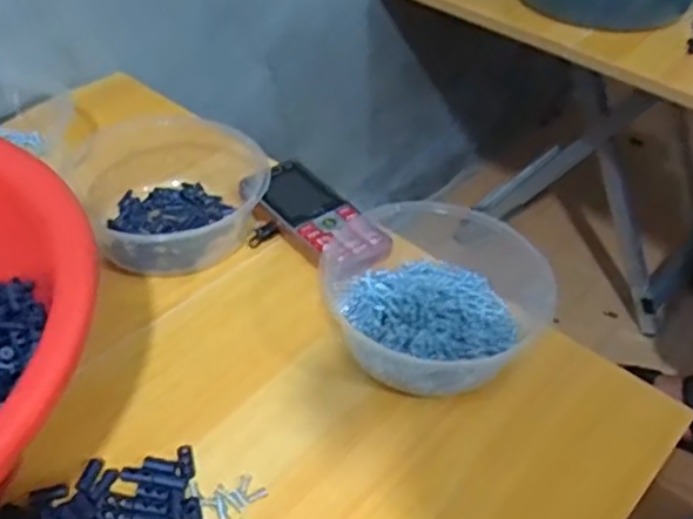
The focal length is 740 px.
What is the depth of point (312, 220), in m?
0.551
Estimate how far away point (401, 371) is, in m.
0.455
